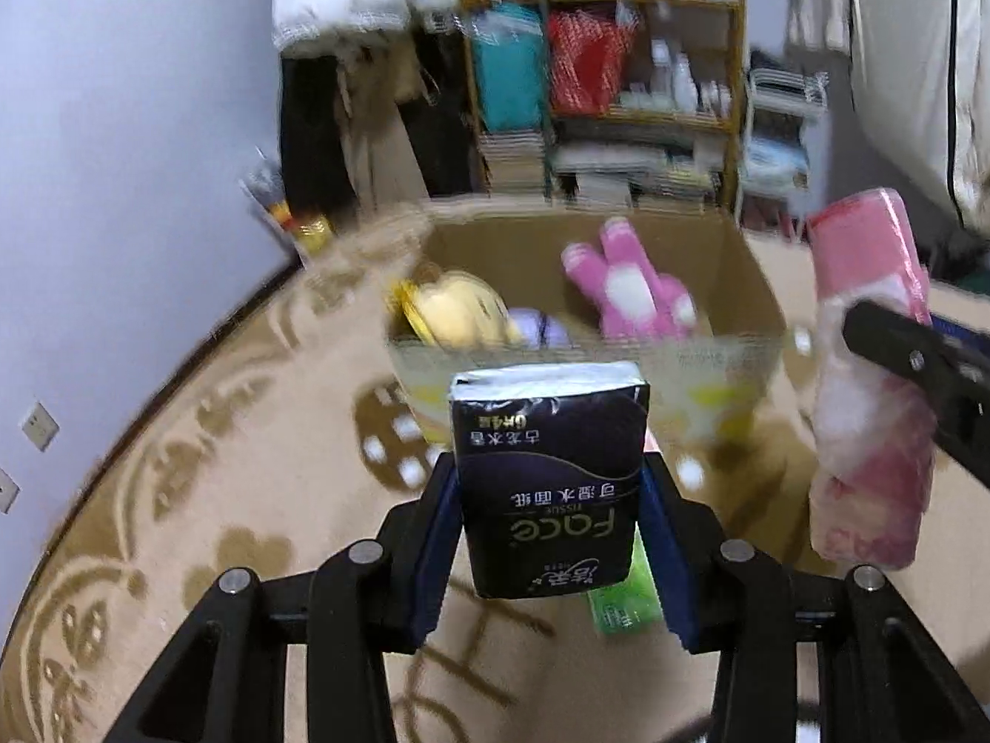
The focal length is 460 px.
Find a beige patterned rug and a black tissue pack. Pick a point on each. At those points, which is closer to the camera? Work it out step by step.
Beige patterned rug: pixel (283, 453), depth ≈ 32.3 cm
Black tissue pack: pixel (546, 440), depth ≈ 9.9 cm
Compare the depths: 9.9 < 32.3
Closer: black tissue pack
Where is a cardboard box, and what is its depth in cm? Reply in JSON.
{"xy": [706, 380], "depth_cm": 26.7}
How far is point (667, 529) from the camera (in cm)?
8.3
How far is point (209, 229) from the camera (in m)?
0.96
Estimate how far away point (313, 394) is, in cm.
36.8
